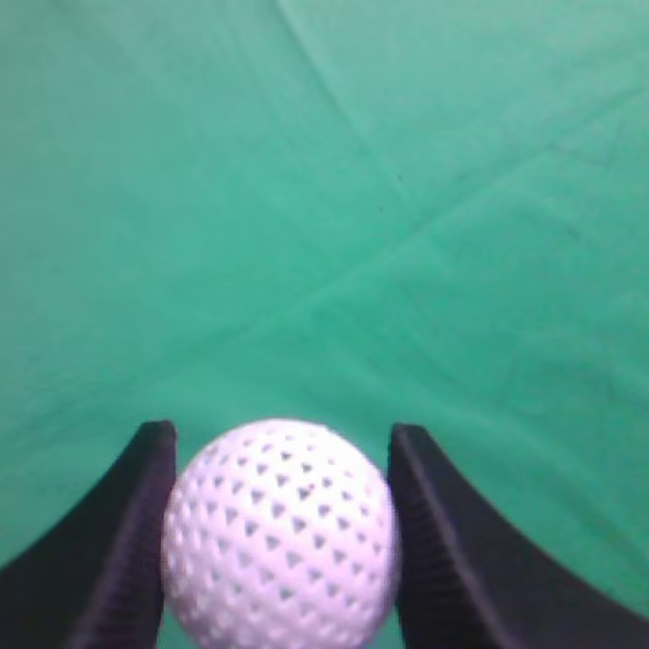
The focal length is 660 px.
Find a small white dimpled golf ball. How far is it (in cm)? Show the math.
Location: (281, 540)
Endpoints: (164, 534), (398, 534)
Span in pixels = 398 − 164 = 234 px
Physical span ≈ 3.5 cm
Depth = focal length × physical span / span in pixels = 660 × 3.5 / 234 = 9.9 cm
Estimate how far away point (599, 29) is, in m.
0.317
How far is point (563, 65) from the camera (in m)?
0.315
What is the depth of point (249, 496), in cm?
9.8
